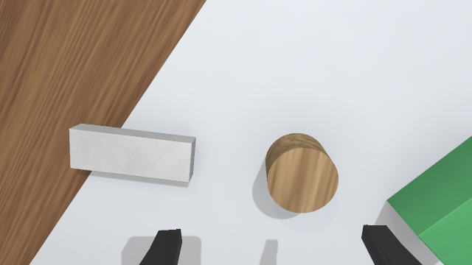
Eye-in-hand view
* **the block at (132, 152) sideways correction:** 8 cm to the left
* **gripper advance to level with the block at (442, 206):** 6 cm
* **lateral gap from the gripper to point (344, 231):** 6 cm to the right
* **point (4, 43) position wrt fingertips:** 16 cm to the left, 5 cm up, 12 cm forward
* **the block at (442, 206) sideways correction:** 10 cm to the right
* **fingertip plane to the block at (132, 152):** 9 cm
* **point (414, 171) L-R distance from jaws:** 10 cm to the right
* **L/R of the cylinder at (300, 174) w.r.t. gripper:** Right
